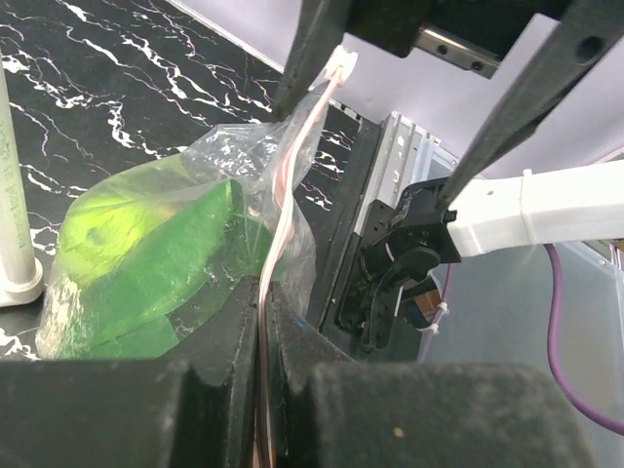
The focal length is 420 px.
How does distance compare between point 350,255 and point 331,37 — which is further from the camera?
point 350,255

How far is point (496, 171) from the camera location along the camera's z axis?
29.63 inches

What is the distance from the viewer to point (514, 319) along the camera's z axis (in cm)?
63.9

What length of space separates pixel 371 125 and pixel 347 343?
0.375m

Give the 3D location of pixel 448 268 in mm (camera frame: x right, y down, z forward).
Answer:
(182, 47, 587)

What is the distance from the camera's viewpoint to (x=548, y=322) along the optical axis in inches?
26.48

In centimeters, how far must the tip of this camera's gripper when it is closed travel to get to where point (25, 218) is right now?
19.1

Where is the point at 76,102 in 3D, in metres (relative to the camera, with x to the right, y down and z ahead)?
(-0.266, -0.149, 0.450)

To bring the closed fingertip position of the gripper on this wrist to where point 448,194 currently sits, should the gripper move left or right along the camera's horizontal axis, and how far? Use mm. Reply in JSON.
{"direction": "right", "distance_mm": 80}

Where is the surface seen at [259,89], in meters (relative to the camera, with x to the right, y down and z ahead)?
(-0.075, -0.206, 0.597)

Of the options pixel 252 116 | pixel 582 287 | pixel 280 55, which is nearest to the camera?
pixel 252 116

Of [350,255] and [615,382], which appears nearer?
[350,255]

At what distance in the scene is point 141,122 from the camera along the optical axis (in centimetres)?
48.1

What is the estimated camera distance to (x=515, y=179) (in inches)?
16.01

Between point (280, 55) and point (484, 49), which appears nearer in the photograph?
point (484, 49)

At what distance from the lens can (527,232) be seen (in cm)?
39.5

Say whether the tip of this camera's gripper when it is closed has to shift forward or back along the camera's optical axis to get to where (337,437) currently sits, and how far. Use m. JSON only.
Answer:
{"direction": "back", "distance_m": 0.117}

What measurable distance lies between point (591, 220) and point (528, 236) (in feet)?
0.155

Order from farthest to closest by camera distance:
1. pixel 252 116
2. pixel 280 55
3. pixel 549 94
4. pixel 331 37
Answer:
pixel 280 55 → pixel 252 116 → pixel 331 37 → pixel 549 94

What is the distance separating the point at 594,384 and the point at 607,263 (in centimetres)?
26.1

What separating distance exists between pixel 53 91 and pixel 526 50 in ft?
1.939

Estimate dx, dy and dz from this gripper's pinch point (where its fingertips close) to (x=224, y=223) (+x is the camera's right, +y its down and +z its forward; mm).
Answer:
(-18, -23, 24)

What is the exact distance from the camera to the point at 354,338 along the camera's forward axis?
19.51 inches

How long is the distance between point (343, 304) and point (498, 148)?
13.36 inches

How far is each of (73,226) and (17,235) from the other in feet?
0.115

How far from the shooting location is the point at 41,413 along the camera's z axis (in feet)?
0.095

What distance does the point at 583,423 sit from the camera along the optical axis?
61.5 cm
